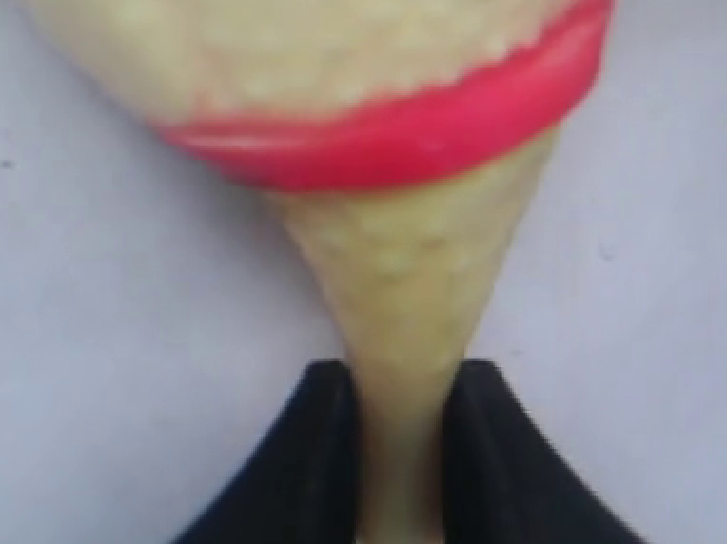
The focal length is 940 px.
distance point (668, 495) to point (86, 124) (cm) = 14
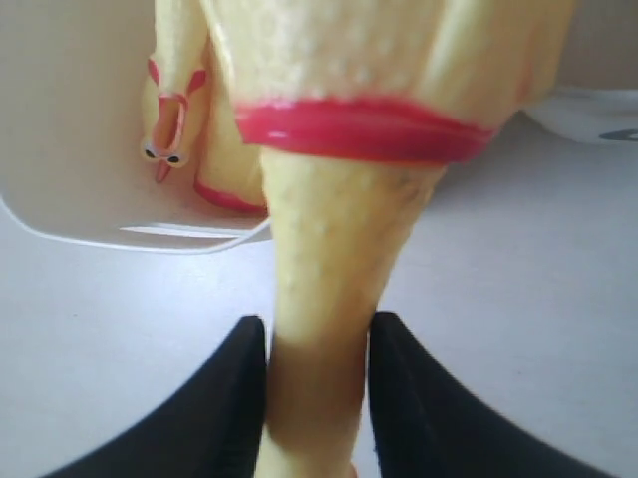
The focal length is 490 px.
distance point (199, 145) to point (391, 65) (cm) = 20
